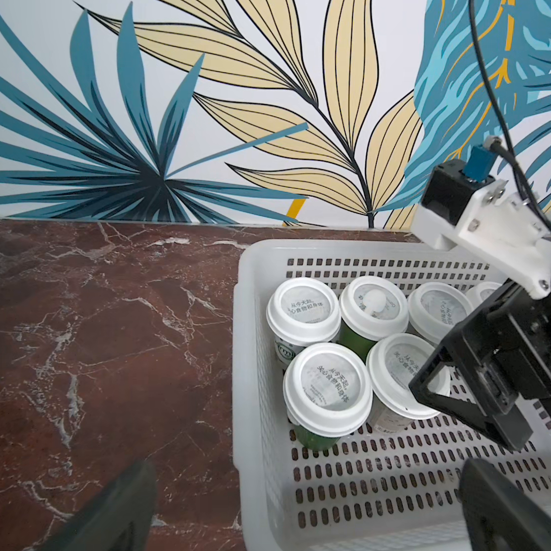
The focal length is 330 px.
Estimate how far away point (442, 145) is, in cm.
54.6
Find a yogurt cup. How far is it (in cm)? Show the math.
Location: (302, 305)
Edge pixels: (273, 332), (335, 294)
Size in the image = √((335 − 273)² + (332 − 294)²) = 73 px
Real size ≈ 7.2 cm
Distance from the camera = focal length × real size / size in the image = 330 × 7.2 / 73 = 32.5 cm
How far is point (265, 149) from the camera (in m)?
0.492
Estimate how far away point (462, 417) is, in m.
0.211
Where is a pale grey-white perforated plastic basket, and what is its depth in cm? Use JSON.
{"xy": [352, 514], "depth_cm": 27.6}
